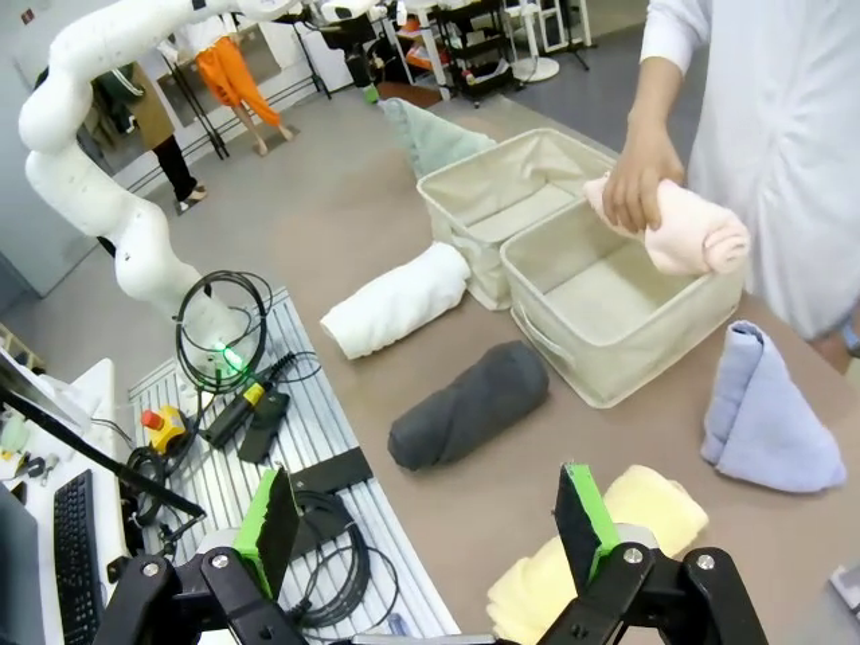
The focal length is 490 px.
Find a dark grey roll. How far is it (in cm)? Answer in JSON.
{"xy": [505, 383], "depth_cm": 57.7}
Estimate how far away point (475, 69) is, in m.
2.993
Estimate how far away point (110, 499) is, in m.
0.823
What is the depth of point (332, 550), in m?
0.717
